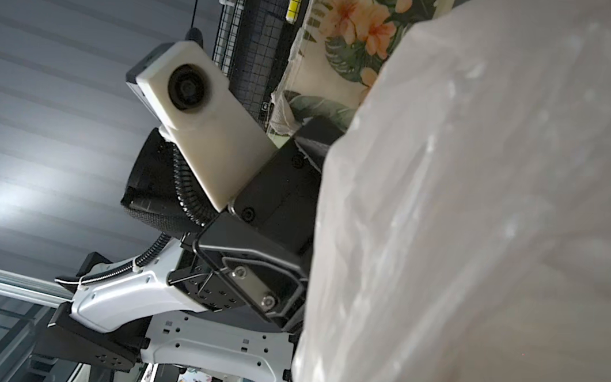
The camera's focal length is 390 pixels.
depth of the spot at <262, 256> (inches)	6.6
the spot at <80, 97> camera range (inches)	28.4
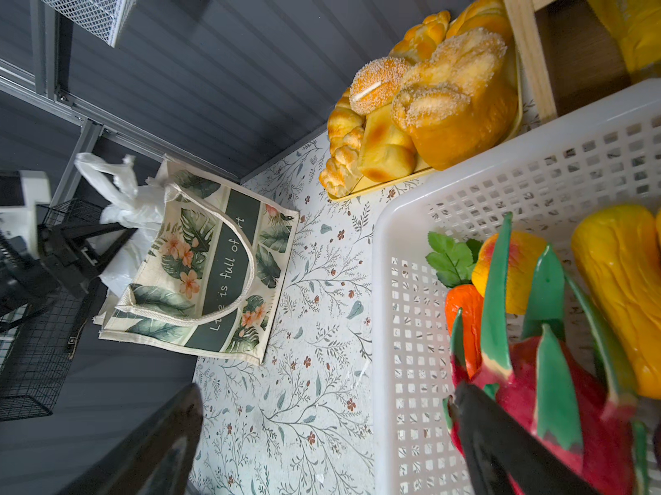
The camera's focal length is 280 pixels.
depth of the spot at <657, 225> (inches)	7.2
the spot at <590, 318> camera range (inches)	6.9
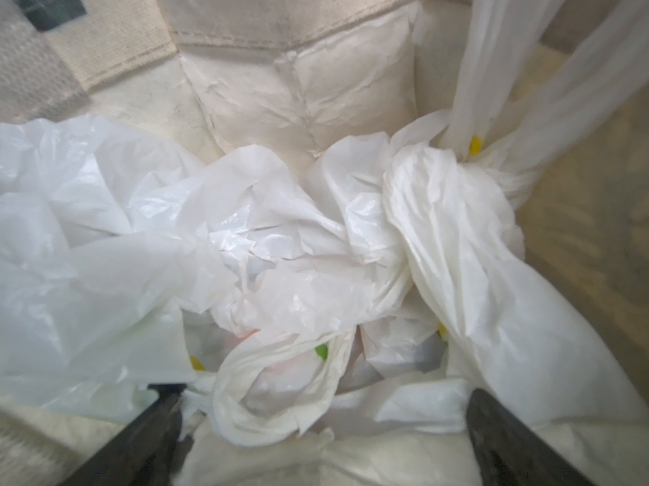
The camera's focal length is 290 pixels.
depth of the spot at <140, 472> (inches)	3.0
the spot at <73, 129> camera range (inches)	4.2
